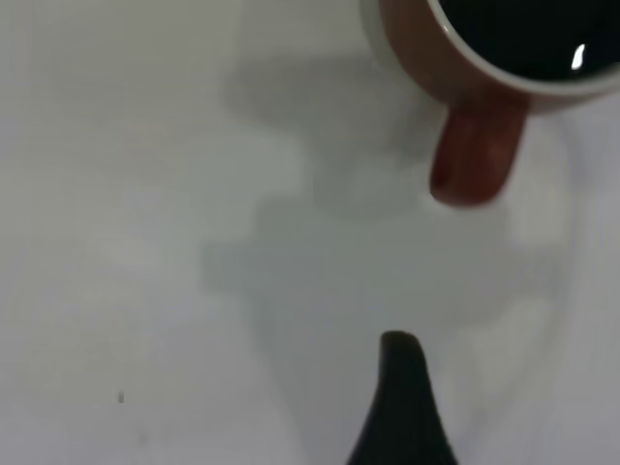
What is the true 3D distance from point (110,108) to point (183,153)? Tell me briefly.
The 3D distance between point (110,108) and point (183,153) comes to 38 mm.
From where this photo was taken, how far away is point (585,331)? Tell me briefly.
Along the camera's viewing axis, point (585,331) is 280 mm out.
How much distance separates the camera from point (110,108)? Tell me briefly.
From where the picture was taken, point (110,108) is about 275 mm away.
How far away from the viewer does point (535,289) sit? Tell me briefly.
Point (535,289) is at a depth of 278 mm.
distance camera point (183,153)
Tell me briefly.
The range from the camera to point (183,153) is 277 mm.
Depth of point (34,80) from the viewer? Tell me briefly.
The z-distance from the camera to point (34,80) is 275 mm.
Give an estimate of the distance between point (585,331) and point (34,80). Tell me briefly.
A straight line from point (585,331) to point (34,80) would be 281 mm long.
